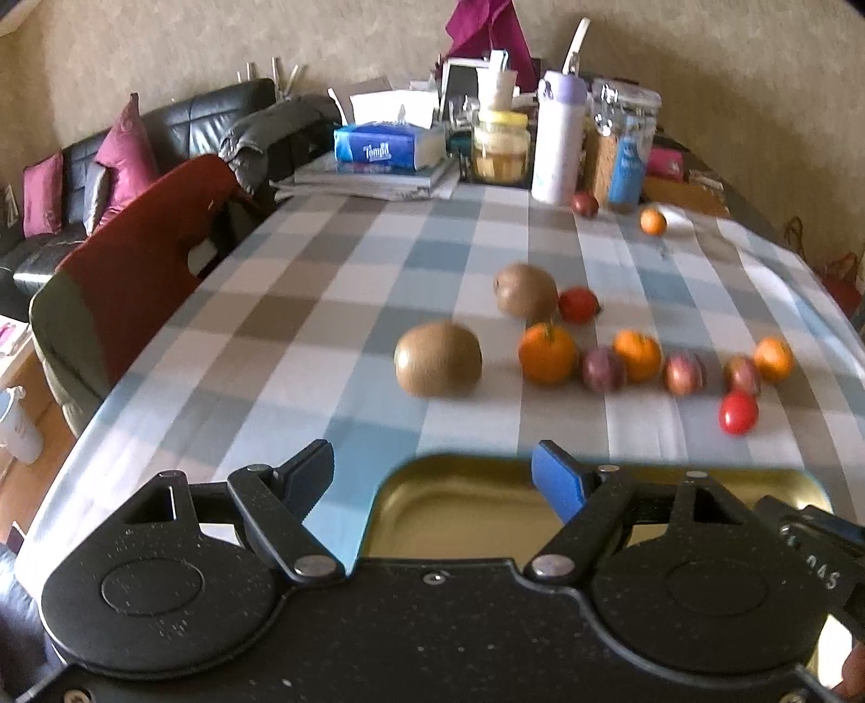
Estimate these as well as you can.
Question: If this picture were rotated 180 degrees, would the red tomato at (737, 416) end up to the right or left of the small orange at (547, 352)?
Answer: left

Question: If the photo is revealed on screen with a downward wipe, which of the yellow-lidded jar at (500, 138) or the small orange at (547, 352) shows up first?
Answer: the yellow-lidded jar

Question: In a depth map from this camera where larger values mean farther, would the small orange at (547, 352) have a larger value than the yellow-lidded jar at (500, 138)?
Answer: no

Question: Printed on a clear overhead transparency and flipped over, which side of the small orange at (547, 352) would the red tomato at (737, 416) show up on, right or left?
Answer: left

Question: Does the red tomato at (737, 416) fall short of being as far from the camera as the yellow-lidded jar at (500, 138)?
Answer: yes

